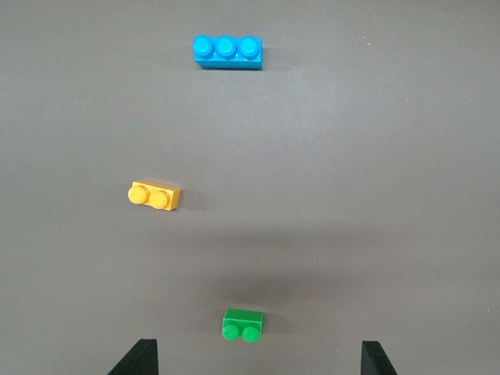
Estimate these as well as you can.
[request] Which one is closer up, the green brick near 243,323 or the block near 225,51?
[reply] It's the block.
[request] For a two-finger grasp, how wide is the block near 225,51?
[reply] Around 1.7 inches across.
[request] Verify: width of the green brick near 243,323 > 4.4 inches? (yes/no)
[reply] No
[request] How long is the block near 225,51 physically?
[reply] It's about 3.7 inches long.
